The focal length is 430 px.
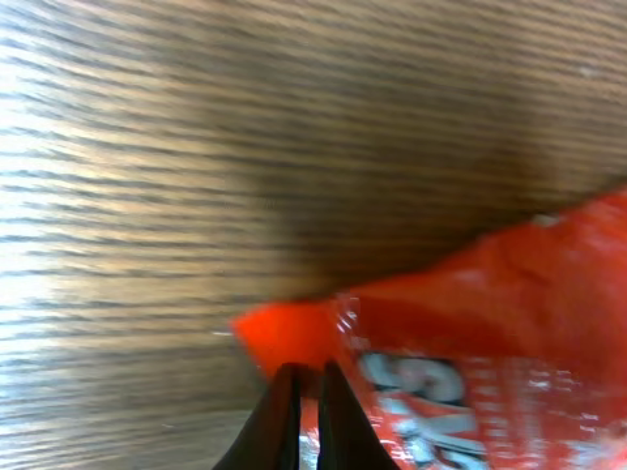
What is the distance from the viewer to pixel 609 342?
10.9cm

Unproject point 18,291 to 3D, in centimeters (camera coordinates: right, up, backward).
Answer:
(-5.1, -1.0, -7.2)

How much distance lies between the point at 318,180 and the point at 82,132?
0.042 m

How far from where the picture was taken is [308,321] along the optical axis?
92 millimetres

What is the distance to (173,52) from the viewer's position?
0.069 meters

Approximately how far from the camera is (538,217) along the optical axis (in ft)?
0.359

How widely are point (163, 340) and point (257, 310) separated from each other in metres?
0.020

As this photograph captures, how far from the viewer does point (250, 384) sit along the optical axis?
0.094 metres

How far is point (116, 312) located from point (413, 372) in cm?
6.4

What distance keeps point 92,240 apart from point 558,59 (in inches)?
4.14

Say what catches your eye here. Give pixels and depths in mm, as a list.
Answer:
- bag (519,313): 102 mm

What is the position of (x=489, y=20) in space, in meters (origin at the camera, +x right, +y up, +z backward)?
(0.036, 0.044, -0.087)

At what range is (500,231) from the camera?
0.105 meters

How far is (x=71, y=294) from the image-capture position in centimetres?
7.5

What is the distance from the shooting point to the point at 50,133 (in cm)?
6.6

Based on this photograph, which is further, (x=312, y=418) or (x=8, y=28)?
(x=312, y=418)

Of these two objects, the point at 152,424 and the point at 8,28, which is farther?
the point at 152,424

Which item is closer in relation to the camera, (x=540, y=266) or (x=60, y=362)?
(x=60, y=362)
